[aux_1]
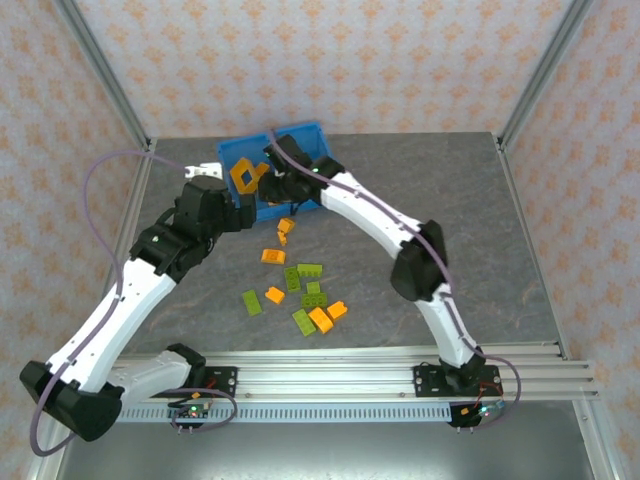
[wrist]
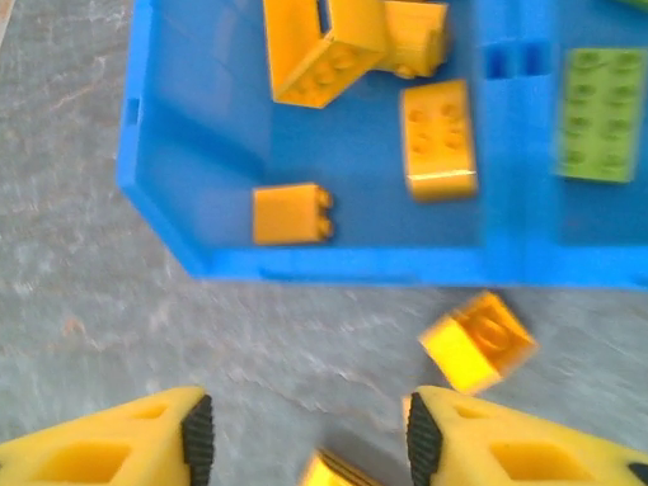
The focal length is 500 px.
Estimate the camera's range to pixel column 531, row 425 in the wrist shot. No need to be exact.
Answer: About 3 inches.
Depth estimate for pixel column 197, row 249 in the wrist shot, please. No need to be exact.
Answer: About 9 inches.
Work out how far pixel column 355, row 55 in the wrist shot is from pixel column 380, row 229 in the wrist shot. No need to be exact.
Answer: About 4 inches.
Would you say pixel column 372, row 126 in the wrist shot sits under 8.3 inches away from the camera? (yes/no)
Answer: No.
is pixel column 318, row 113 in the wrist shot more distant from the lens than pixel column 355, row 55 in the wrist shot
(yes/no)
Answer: Yes.
